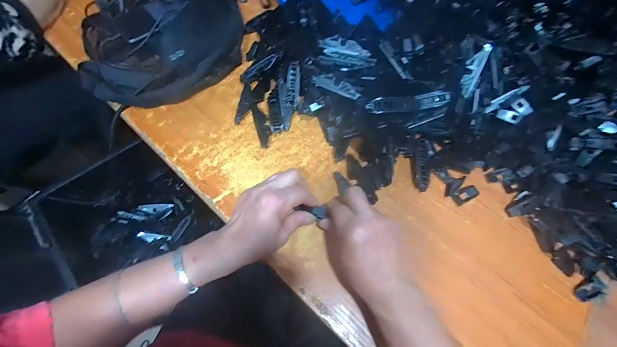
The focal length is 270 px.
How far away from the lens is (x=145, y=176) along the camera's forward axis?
819 millimetres

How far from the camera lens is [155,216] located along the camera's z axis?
2.342 feet

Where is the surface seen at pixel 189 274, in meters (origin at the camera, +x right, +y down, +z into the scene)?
(-0.126, 0.107, 0.289)

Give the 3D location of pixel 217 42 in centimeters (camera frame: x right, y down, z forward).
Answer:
(-14.9, -21.4, 44.8)

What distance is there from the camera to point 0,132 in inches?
21.65

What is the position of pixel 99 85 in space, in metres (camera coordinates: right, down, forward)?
(-0.324, -0.136, 0.422)

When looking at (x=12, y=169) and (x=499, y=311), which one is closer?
(x=499, y=311)

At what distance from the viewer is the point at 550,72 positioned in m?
0.438

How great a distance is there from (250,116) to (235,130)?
33 mm

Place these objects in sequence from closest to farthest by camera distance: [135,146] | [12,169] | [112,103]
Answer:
[112,103], [12,169], [135,146]

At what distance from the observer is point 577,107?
0.398m

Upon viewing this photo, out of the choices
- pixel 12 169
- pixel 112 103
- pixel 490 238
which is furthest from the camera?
pixel 12 169

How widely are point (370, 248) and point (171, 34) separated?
1.371ft

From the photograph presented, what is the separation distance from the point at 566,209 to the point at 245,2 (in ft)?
2.129

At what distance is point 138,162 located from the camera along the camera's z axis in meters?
0.782

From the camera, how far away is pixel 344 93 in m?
0.392

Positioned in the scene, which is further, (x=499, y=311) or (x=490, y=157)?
(x=490, y=157)

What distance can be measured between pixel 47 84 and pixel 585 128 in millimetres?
927

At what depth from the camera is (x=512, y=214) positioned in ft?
1.279

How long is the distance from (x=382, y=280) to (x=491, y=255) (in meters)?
0.194

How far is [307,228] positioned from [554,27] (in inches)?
19.03

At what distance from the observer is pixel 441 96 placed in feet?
1.237

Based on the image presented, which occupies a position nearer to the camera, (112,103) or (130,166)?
(112,103)
